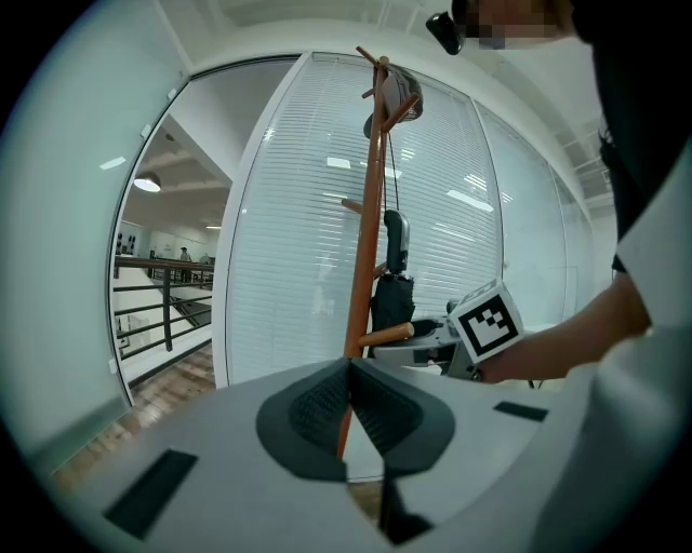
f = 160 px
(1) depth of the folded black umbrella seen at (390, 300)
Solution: 23.7 centimetres
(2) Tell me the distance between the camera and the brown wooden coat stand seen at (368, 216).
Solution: 25.2 centimetres
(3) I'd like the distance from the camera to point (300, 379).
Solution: 7.4 centimetres
